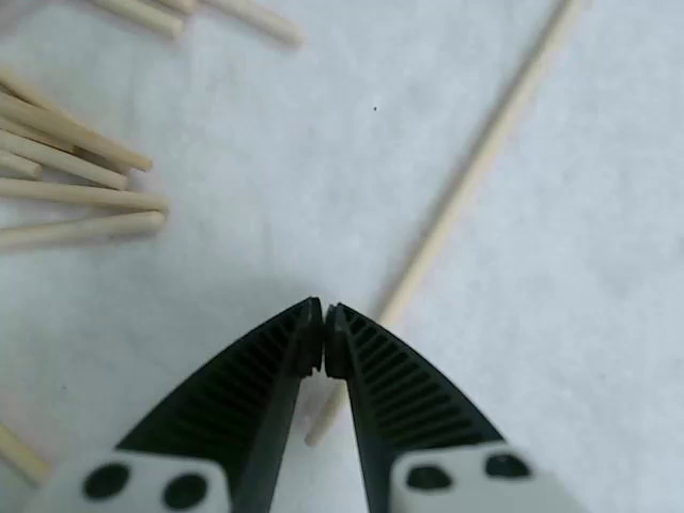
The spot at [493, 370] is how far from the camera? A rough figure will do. I'd say 0.14 meters.
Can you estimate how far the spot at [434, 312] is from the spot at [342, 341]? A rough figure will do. About 0.04 meters.
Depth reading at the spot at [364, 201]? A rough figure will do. The camera is 0.15 meters from the spot at [364, 201].
